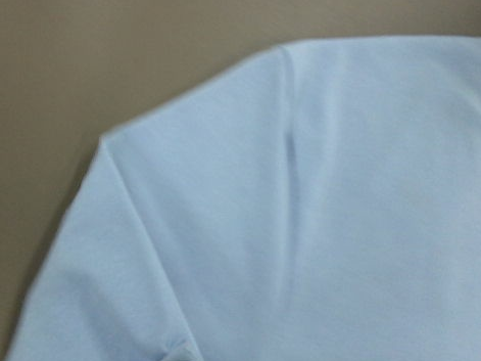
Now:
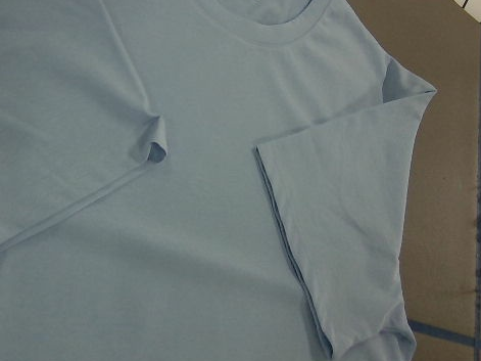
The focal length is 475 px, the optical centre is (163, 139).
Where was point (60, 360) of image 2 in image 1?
out of view
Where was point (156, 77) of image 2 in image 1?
out of view
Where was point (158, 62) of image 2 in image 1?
out of view
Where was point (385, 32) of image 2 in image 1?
out of view
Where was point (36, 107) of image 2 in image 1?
out of view
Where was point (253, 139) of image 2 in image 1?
out of view
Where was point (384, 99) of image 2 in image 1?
out of view
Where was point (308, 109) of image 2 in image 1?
out of view
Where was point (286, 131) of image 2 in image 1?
out of view
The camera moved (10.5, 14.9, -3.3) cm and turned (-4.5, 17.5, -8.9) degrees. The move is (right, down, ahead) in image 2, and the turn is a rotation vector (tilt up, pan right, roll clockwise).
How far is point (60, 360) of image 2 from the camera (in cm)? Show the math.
Match in image 1: out of view, so can't triangulate
Depth by eye ~ 26.8 cm
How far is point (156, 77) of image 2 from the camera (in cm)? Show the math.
Match in image 1: out of view, so can't triangulate
Depth by eye ~ 33.4 cm
